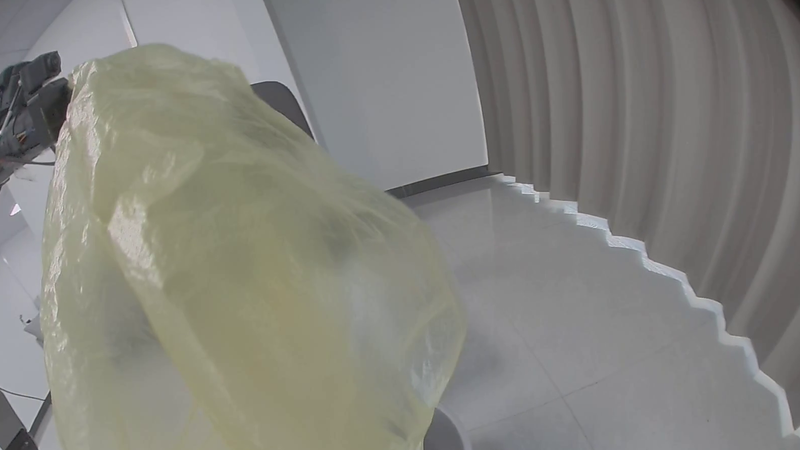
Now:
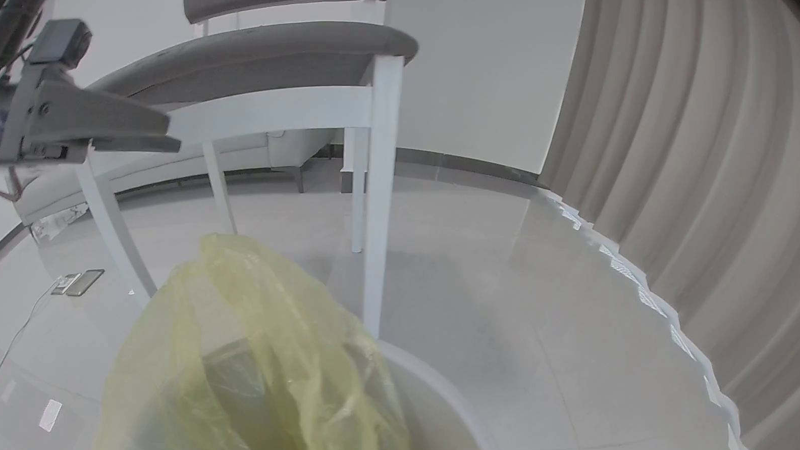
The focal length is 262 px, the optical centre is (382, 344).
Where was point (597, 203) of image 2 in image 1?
[545, 171]
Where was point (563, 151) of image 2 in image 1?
[499, 135]
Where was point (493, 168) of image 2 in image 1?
[449, 177]
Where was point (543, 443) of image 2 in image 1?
[538, 400]
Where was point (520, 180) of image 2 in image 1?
[475, 176]
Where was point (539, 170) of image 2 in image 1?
[486, 160]
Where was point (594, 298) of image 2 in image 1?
[562, 268]
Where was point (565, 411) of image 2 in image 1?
[550, 372]
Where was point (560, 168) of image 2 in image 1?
[502, 150]
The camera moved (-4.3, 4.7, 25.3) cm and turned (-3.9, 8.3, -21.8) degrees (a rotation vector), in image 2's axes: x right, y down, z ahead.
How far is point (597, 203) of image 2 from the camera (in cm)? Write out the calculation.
Match in image 1: (545, 171)
Lens distortion: too large to triangulate
Depth ~ 102.2 cm
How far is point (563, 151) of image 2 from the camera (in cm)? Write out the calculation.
Match in image 1: (499, 135)
Lens distortion: too large to triangulate
Depth ~ 122.8 cm
